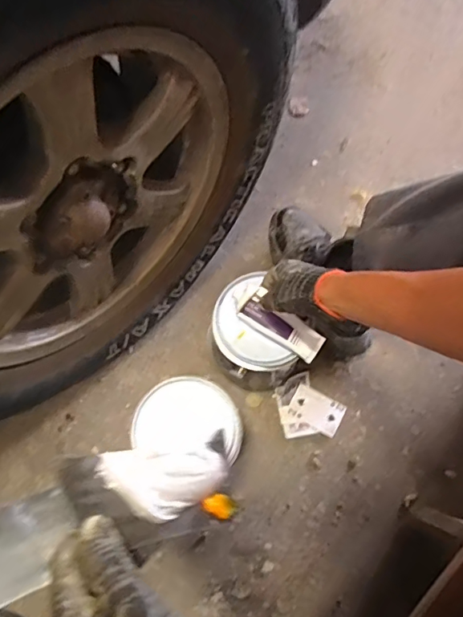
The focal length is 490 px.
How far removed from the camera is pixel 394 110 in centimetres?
104.8

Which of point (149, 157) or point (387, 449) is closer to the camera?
point (149, 157)

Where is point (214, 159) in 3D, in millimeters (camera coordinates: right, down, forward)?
(-23, -201, 665)

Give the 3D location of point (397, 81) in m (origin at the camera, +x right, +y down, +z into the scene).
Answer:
(0.350, -0.480, 1.062)

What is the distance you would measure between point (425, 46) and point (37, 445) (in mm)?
1125

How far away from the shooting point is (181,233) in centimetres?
73.6

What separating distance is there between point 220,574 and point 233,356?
321mm

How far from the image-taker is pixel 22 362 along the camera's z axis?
618mm

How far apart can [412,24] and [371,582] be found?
1110mm

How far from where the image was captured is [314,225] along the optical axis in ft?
2.869

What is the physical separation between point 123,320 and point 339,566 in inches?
19.00

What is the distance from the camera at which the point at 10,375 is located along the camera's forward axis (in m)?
0.605

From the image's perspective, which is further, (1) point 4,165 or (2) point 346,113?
(2) point 346,113

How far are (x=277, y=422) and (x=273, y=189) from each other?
0.440 metres

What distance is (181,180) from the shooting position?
67.5 centimetres

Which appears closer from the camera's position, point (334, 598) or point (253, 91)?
point (253, 91)

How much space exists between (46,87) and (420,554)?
755 mm

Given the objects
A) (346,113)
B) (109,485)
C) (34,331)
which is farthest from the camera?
(346,113)

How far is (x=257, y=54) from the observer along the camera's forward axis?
535 millimetres

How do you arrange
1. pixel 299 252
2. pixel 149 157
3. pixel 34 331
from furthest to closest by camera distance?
1. pixel 299 252
2. pixel 34 331
3. pixel 149 157

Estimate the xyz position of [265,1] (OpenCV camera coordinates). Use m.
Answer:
(0.032, -0.293, 0.475)

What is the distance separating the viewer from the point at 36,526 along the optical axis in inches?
13.49

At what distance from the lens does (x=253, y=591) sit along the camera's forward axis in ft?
2.279
